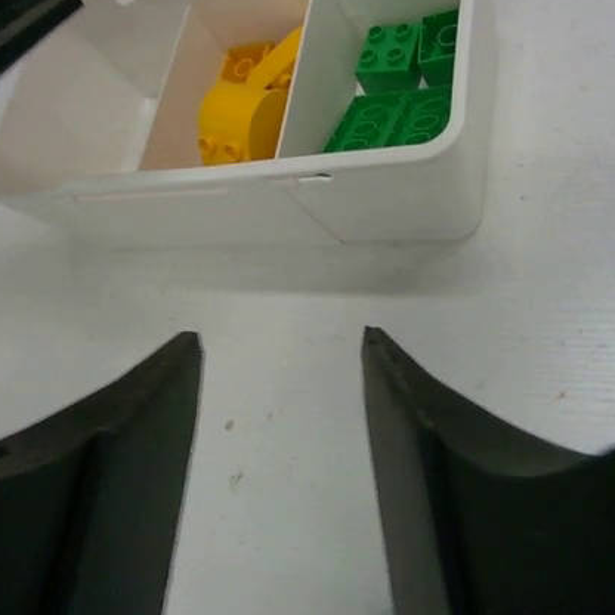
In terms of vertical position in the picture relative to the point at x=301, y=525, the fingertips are further up.
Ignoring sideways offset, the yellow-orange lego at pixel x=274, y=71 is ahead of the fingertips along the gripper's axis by 0.215 m.
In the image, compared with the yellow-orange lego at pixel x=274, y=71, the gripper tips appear lower.
